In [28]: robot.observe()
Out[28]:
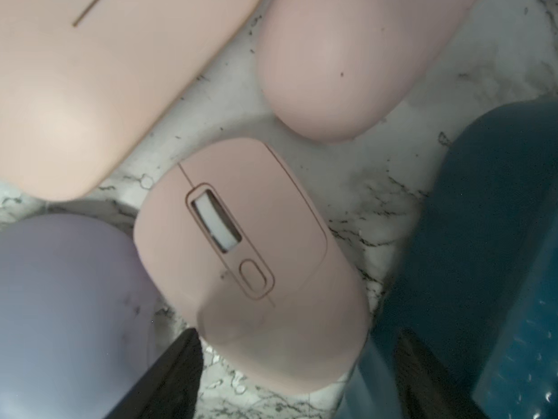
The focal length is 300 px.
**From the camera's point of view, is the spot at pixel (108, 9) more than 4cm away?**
yes

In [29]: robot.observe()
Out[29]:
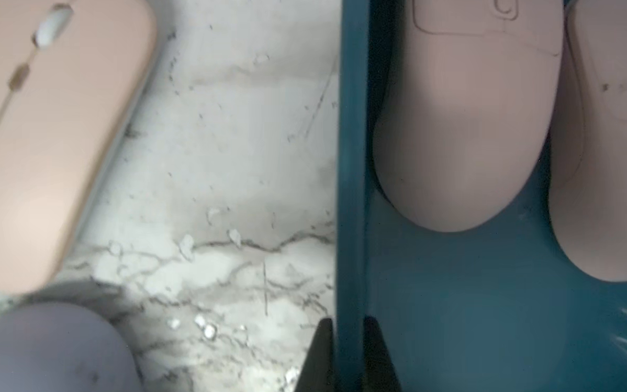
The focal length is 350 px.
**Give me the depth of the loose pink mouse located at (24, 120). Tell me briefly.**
About 12.2cm from the camera.

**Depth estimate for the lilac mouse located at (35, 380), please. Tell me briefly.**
14.2cm or so.

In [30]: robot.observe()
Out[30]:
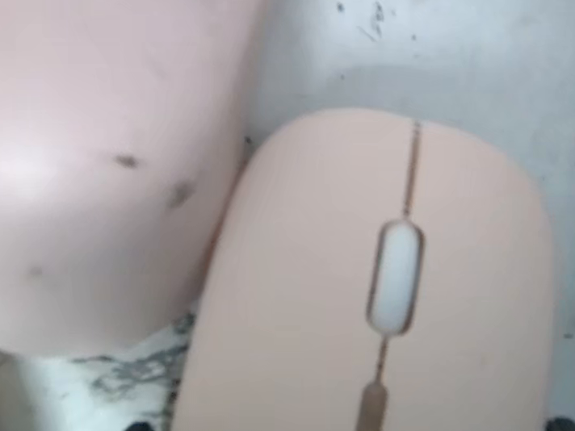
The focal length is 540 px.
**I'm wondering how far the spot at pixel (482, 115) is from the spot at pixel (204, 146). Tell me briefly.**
Around 5.3cm.

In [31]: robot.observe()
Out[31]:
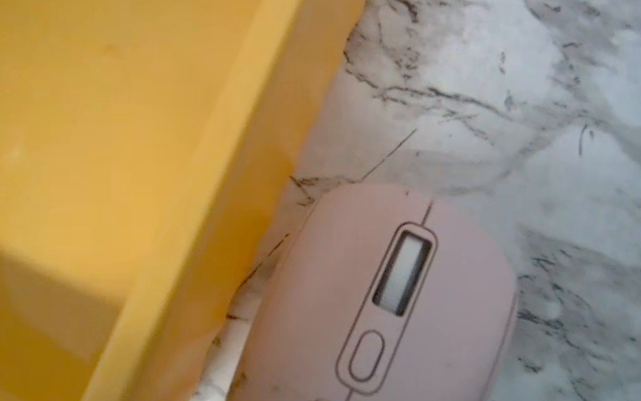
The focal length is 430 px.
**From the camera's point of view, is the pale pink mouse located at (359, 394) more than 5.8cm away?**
yes

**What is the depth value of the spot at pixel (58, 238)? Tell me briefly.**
Estimated at 14.3cm.

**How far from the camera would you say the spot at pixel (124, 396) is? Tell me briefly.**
6.6cm.

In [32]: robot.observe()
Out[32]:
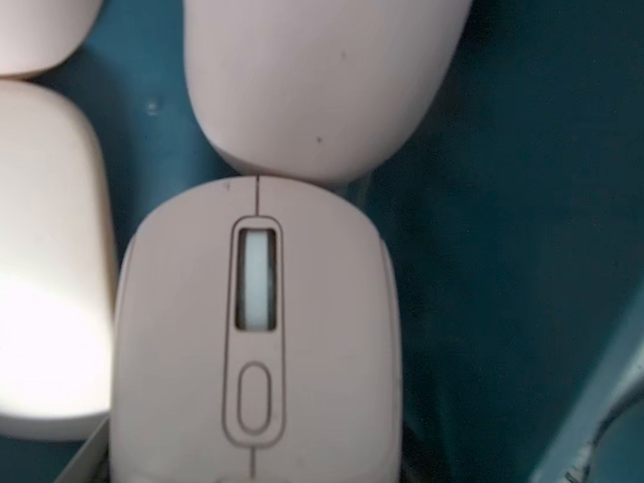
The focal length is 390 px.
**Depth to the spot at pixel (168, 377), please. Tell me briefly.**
Estimated at 6.6cm.

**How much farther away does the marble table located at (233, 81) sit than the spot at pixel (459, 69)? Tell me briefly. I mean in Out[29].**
Depth difference is 3.9cm.

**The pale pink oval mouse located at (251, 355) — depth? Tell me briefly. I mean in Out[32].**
6.8cm or so.

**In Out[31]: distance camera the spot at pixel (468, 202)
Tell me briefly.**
12.1cm, roughly.

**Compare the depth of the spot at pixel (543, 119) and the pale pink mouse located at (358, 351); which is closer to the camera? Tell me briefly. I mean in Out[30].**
The pale pink mouse located at (358, 351) is closer.

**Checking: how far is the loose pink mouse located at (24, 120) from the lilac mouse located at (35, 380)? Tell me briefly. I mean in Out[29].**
The distance is about 8.3cm.

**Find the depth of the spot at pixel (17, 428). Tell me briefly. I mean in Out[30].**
The depth is 11.0cm.

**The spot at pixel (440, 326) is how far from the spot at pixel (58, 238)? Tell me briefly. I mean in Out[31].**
Estimated: 12.1cm.

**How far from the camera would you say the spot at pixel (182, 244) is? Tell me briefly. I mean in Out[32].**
It's 7.2cm away.

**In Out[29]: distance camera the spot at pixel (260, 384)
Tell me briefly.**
I'd estimate 15.2cm.

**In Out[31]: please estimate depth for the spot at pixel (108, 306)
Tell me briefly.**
Its depth is about 13.5cm.

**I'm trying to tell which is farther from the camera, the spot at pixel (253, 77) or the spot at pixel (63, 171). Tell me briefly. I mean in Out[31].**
It would be the spot at pixel (63, 171).

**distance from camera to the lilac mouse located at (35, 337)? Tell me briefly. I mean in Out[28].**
The lilac mouse located at (35, 337) sits about 10.0cm away.

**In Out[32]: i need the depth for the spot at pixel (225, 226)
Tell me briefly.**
It's about 7.3cm away.

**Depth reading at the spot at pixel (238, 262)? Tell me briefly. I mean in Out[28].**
It's about 10.1cm away.

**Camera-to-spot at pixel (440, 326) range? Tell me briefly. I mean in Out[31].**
The spot at pixel (440, 326) sits about 9.0cm away.

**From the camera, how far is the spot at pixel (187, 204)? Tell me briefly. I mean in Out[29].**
Approximately 14.5cm.

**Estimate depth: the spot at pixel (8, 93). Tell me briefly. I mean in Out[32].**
Maybe 7.7cm.

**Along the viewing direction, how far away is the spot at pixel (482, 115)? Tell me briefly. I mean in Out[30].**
I'd say 9.8cm.

